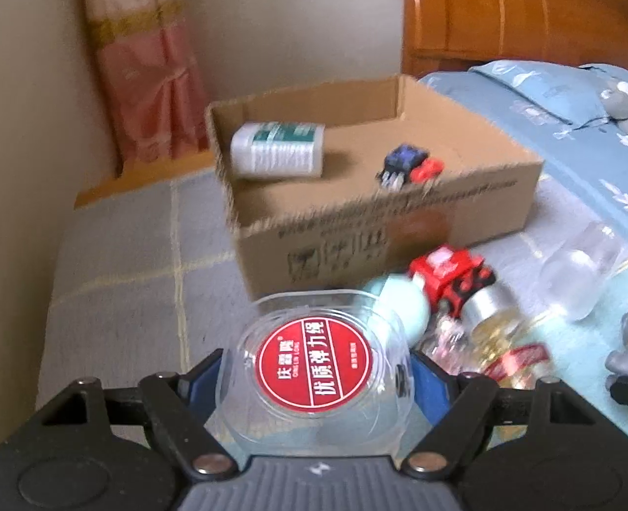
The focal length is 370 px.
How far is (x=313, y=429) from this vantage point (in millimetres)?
104

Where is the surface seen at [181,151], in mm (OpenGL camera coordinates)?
(-321, 253, -822)

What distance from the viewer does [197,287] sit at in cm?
27.7

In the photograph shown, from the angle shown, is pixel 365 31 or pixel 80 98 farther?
pixel 365 31

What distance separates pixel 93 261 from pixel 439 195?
0.30 meters

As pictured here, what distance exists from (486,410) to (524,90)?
3.732 ft

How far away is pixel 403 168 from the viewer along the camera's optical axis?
1.001ft

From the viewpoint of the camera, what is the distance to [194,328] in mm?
249

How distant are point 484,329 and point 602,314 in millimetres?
141

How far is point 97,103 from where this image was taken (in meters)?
0.69

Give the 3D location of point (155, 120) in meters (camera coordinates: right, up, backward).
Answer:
(-0.376, 0.321, -0.766)

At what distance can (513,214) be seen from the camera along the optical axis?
282mm

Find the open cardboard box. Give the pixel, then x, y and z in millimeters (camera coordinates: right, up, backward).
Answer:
(387, 224), at (48, 21, -237)

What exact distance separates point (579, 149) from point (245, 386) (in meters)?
0.93

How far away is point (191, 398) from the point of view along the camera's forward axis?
0.10m

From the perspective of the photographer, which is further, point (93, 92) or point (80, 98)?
point (93, 92)

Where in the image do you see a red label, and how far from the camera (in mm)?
(314, 368), 114 mm

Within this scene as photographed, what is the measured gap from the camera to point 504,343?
187 millimetres

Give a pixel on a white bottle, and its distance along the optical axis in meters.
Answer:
(278,151), 0.317 meters

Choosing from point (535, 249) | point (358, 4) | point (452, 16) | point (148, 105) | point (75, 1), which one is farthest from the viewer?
point (358, 4)
